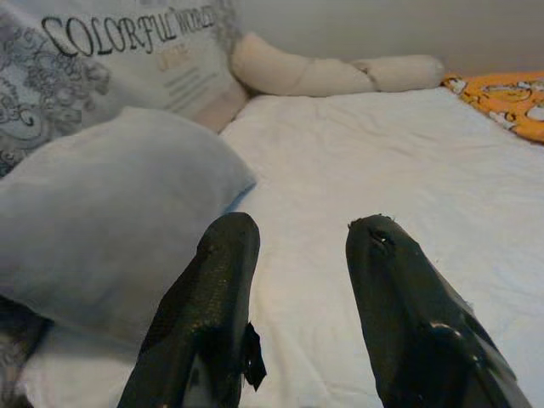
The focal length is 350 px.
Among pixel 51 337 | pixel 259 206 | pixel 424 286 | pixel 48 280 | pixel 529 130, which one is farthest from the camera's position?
pixel 529 130

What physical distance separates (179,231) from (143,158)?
0.342 ft

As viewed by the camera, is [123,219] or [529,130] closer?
[123,219]

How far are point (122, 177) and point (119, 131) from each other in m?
0.106

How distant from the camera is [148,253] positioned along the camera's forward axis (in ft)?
1.150

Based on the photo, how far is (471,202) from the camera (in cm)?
55.8

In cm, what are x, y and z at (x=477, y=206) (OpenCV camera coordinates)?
(32.1, 0.1, 54.7)

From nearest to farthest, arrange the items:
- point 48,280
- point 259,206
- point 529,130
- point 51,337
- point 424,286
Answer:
1. point 424,286
2. point 48,280
3. point 51,337
4. point 259,206
5. point 529,130

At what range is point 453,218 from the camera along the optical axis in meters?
0.527

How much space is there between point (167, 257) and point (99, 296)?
7.4cm

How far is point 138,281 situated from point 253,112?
2.636ft

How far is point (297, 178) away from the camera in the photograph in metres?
0.664

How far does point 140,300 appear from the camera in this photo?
329mm

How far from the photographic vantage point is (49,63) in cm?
48.5

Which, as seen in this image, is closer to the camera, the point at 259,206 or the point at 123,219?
the point at 123,219

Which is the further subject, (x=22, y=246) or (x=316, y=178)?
(x=316, y=178)

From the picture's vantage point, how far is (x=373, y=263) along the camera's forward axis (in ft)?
0.265

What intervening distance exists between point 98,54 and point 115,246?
40.9cm

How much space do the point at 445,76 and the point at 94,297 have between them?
4.291 ft

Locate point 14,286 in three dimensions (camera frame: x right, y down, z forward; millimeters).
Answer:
(-224, 69, 298)

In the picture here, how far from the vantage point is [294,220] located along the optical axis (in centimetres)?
54.1

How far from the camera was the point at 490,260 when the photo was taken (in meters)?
0.440

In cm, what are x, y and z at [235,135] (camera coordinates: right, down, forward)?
(-10.0, -18.1, 89.0)
